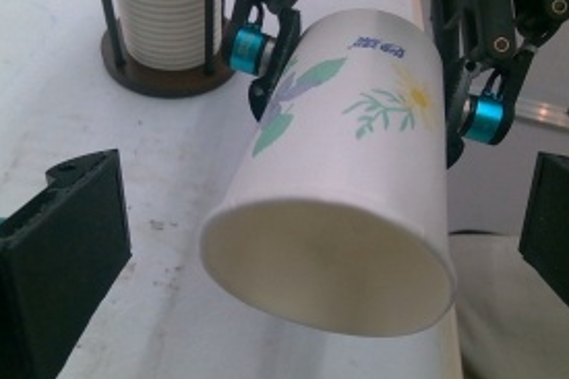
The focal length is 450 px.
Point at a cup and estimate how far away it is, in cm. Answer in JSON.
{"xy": [323, 230], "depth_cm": 10.0}
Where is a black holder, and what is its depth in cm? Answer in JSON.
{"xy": [160, 83], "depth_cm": 31.8}
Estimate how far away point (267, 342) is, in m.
0.224
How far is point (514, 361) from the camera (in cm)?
35.5
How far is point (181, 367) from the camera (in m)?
0.212
